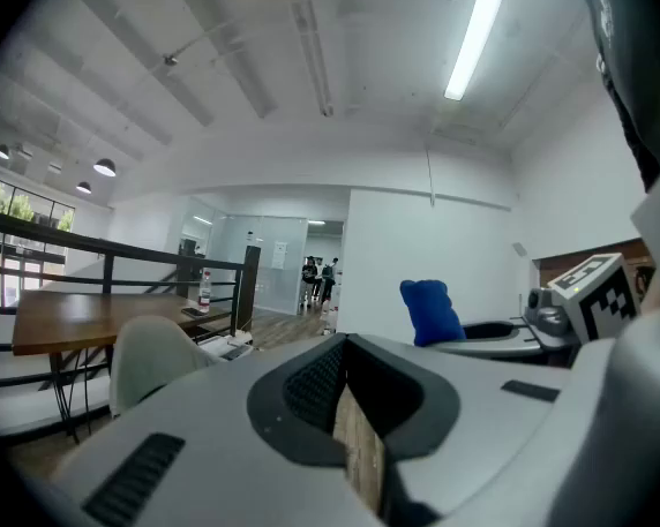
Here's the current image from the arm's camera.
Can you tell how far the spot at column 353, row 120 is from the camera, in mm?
2186 mm.
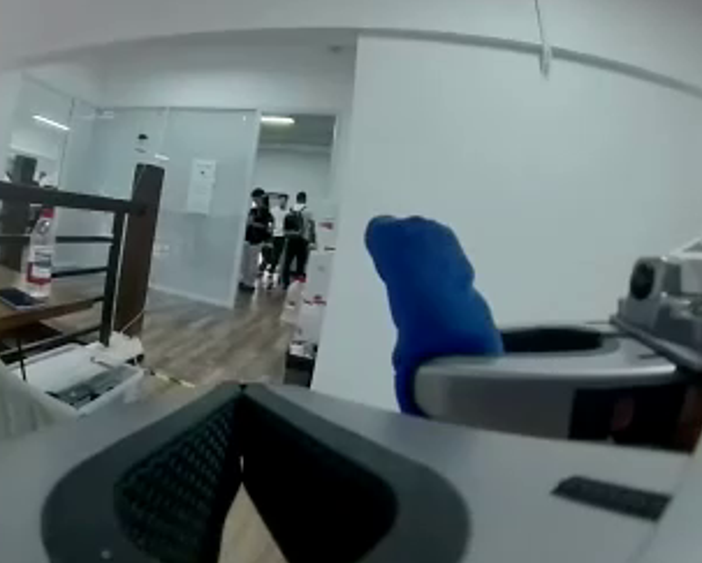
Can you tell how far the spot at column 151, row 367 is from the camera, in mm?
1952 mm.
